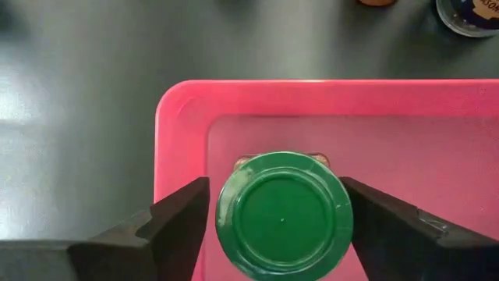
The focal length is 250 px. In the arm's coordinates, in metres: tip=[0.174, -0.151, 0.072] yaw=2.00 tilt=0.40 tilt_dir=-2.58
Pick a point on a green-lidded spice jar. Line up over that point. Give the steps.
Green-lidded spice jar: at (282, 216)
Spot straight below the gripper: (275, 186)
Offset right in the image ≈ 0.002 m
Offset up in the image ≈ -0.006 m
Image right, in the arm's axes = (cos(yaw), sin(yaw)) = (cos(2.00), sin(2.00)) = (-0.416, 0.909)
Image up, in the arm's axes = (-sin(yaw), cos(yaw)) = (-0.909, -0.416)
Move = offset right × image right + offset up × image up = 0.002 × (-0.416, 0.909) + (-0.006) × (-0.909, -0.416) = (0.005, 0.004) m
Target = tip + move = (0.174, -0.151) + (0.005, 0.004) = (0.179, -0.147) m
Distance to move = √(0.005² + 0.004²) = 0.006 m
Already lined up (within 0.02 m)? 0.006 < 0.02, so yes
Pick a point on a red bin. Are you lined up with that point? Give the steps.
Red bin: at (405, 110)
Spot straight below the gripper: (275, 186)
Offset right in the image ≈ 0.092 m
Offset up in the image ≈ 0.044 m
Image right, in the arm's axes = (cos(yaw), sin(yaw)) = (cos(2.00), sin(2.00)) = (-0.416, 0.909)
Image up, in the arm's axes = (-sin(yaw), cos(yaw)) = (-0.909, -0.416)
Move = offset right × image right + offset up × image up = 0.092 × (-0.416, 0.909) + 0.044 × (-0.909, -0.416) = (-0.078, 0.065) m
Target = tip + move = (0.174, -0.151) + (-0.078, 0.065) = (0.096, -0.086) m
Distance to move = √((-0.078)² + 0.065²) = 0.102 m
Lined up (within 0.02 m)? 0.102 ≥ 0.02, so no
